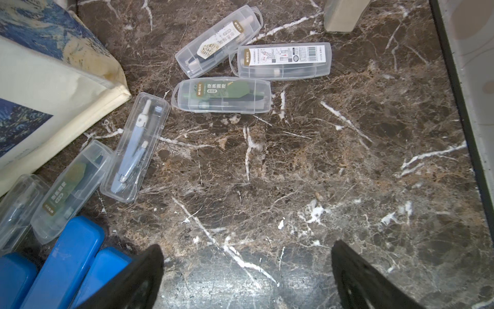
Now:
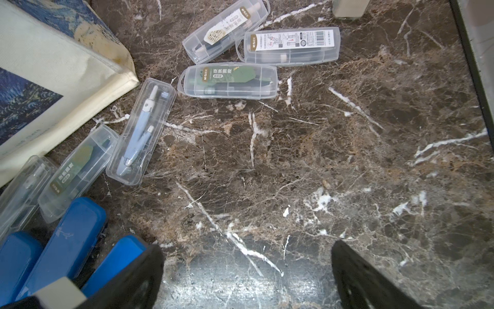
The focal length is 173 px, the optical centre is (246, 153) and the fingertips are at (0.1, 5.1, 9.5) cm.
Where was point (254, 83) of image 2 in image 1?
[248, 97]
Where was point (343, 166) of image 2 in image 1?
[335, 179]
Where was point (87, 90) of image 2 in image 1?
[78, 108]
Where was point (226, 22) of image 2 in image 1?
[219, 36]
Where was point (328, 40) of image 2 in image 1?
[320, 55]
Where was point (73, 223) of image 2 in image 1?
[70, 243]
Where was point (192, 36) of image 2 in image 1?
[184, 49]
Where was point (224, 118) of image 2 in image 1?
[218, 132]
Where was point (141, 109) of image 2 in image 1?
[134, 124]
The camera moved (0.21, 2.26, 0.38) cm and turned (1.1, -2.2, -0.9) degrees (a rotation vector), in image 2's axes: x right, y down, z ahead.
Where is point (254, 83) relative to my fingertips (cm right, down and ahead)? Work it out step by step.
In image 1: (248, 97)
Lens distortion: small
With the camera's turn undone = (248, 97) rotated by (-1.1, 2.2, 0.9) degrees = (255, 101)
Parallax in y = 101 - 83 = 18 px
Pixels from centre = 101 - 153 = -52 px
Depth = (focal length * move down - pixels from centre * move ahead) / parallax = (173 * 2.26 - (-52) * 0.38) / 18 = (390.98 - (-19.76)) / 18 = 410.74 / 18 = 22.8 cm
Right of the camera ~ 1.1 cm
Down from the camera ~ -8.7 cm
From the fingertips = (right, down, depth) - fingertips = (1.1, -8.7, 22.8) - (0.1, 5.1, 9.5) = (1.0, -13.8, 13.3) cm
Between the fingers? no
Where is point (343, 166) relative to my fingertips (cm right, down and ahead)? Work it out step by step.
In image 1: (335, 179)
Lens distortion: small
With the camera's turn undone = (335, 179) rotated by (-1.1, 2.2, 0.9) degrees = (343, 184)
Parallax in y = 184 - 166 = 18 px
Pixels from centre = 184 - 153 = 31 px
Depth = (focal length * move down - pixels from centre * move ahead) / parallax = (173 * 2.26 - 31 * 0.38) / 18 = (390.98 - 11.78) / 18 = 379.2 / 18 = 21.1 cm
Right of the camera = (x - centre x) * depth / focal length = (343 - 246) * 21.1 / 173 = 11.8 cm
Down from the camera = (y - centre y) * depth / focal length = (166 - 153) * 21.1 / 173 = 1.6 cm
From the fingertips = (right, down, depth) - fingertips = (11.8, 1.6, 21.1) - (0.1, 5.1, 9.5) = (11.7, -3.5, 11.6) cm
Between the fingers? no
